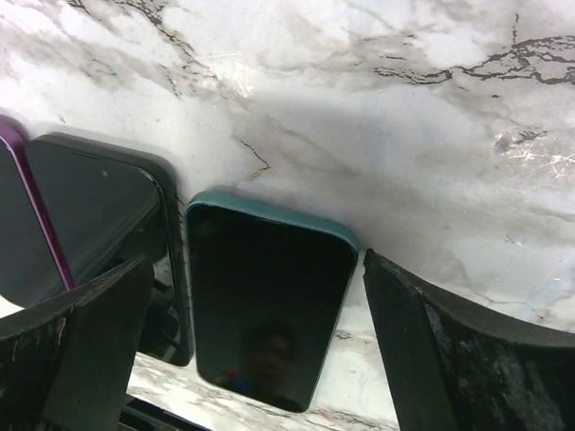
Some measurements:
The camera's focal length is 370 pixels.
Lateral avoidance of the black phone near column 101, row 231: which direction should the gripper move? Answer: right
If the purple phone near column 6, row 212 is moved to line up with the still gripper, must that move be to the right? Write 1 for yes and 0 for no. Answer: 1
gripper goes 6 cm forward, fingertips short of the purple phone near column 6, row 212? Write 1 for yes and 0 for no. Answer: 0
